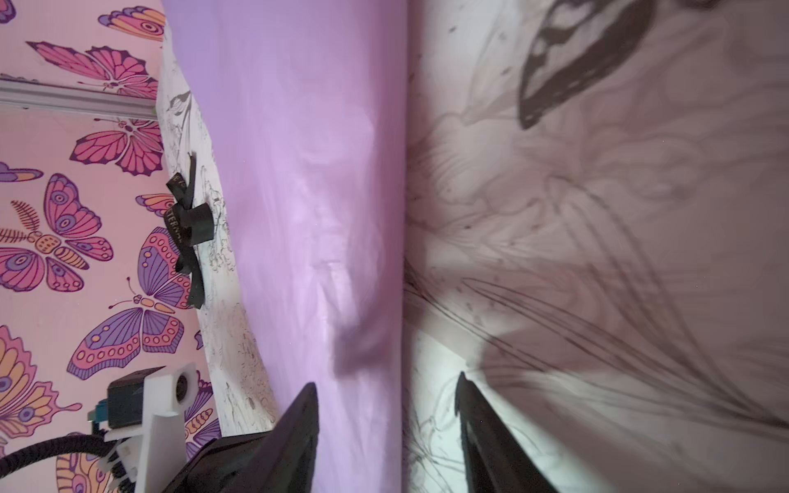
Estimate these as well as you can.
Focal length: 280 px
(1) From the jaws, how far left or right is the black ribbon at pixel (198, 226)? Answer in a sentence.
Solution: For the fingers to line up with the black ribbon at pixel (198, 226), the hand should shift 0.243 m to the left.
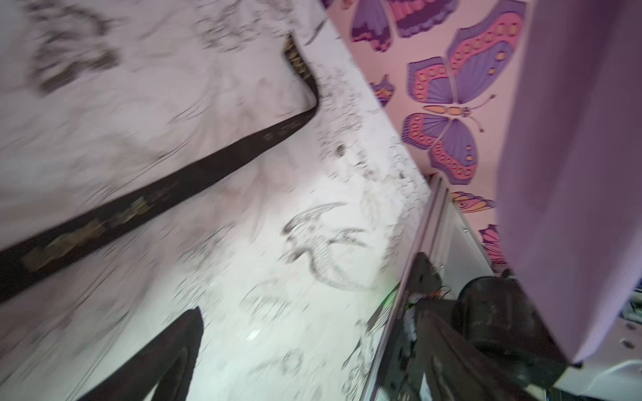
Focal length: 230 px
(2) From the jaws, how far left or right is the black ribbon at pixel (52, 249)? Answer in a sentence.
Solution: For the fingers to line up with the black ribbon at pixel (52, 249), the hand should shift 0.157 m to the left.
